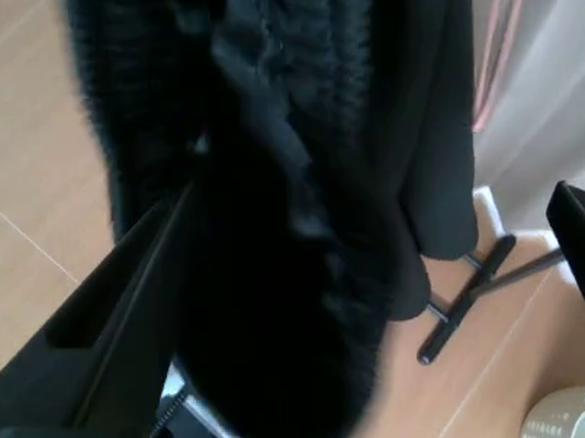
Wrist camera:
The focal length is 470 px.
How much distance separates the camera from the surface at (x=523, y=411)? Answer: 1.09m
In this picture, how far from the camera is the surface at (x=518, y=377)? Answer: 1.12m
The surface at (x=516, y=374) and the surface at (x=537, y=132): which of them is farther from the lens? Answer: the surface at (x=516, y=374)
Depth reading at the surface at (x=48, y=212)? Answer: 1.35m
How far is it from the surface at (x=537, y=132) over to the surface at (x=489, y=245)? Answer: 0.40m
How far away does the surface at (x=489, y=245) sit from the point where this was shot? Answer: 1.22m
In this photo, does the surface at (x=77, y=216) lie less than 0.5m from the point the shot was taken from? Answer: no
